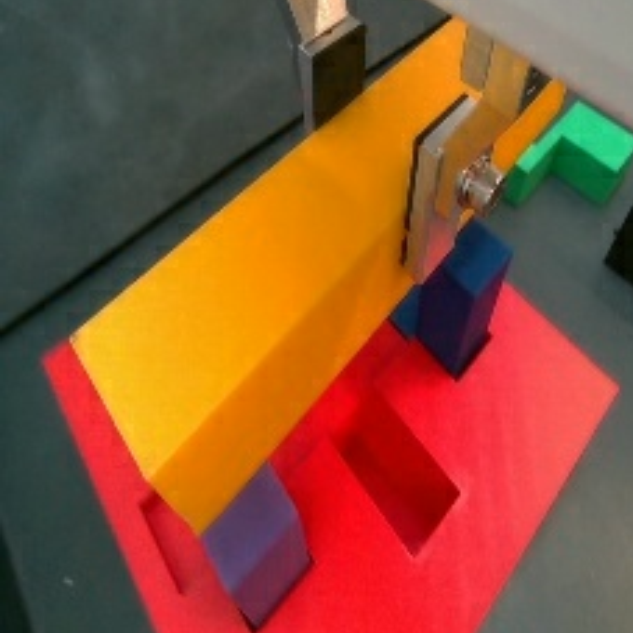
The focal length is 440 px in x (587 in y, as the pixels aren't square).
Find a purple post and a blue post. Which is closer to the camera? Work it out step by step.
Purple post: at (260, 542), depth ~ 15.1 cm
Blue post: at (464, 296), depth ~ 20.3 cm
Depths: 15.1 < 20.3
Closer: purple post
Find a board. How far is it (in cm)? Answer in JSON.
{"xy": [531, 422], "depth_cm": 23.0}
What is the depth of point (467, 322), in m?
0.211
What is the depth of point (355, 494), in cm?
21.3
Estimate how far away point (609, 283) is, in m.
0.339
